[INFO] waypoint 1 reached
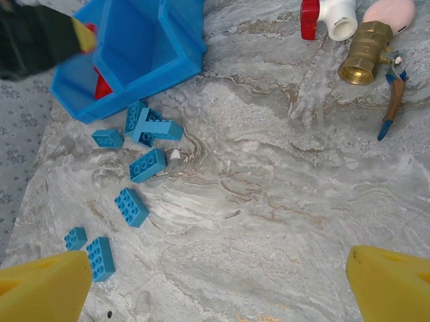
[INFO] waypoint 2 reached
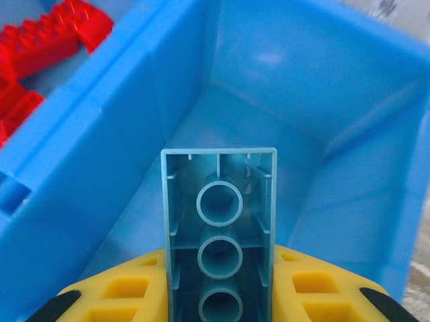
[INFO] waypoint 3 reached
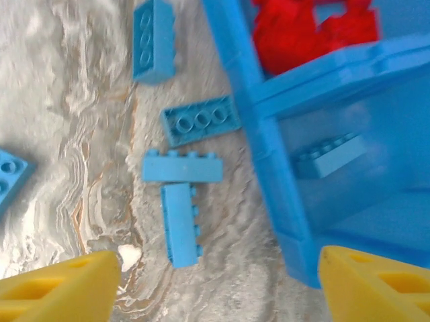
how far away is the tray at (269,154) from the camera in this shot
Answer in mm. 207 millimetres.
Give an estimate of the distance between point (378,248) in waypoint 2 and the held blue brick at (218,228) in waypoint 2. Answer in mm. 78 millimetres.
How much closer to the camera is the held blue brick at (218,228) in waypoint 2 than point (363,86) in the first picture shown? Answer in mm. 214 millimetres.
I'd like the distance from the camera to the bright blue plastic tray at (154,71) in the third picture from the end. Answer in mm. 432 millimetres.
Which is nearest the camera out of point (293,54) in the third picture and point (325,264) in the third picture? Point (325,264) in the third picture.
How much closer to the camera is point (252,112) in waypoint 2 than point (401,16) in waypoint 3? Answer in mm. 50 millimetres.
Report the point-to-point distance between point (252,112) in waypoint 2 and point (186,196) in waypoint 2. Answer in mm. 172 millimetres.
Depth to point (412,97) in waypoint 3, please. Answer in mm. 303 millimetres.
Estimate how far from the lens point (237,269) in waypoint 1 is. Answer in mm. 306 millimetres.
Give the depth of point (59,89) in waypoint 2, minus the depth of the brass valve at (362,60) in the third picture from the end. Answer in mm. -158 millimetres.
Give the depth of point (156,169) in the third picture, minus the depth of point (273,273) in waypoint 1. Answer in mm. -85 millimetres.
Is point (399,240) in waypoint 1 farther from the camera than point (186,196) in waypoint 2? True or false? True.
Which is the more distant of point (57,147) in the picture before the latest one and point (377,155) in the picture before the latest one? Point (377,155) in the picture before the latest one.
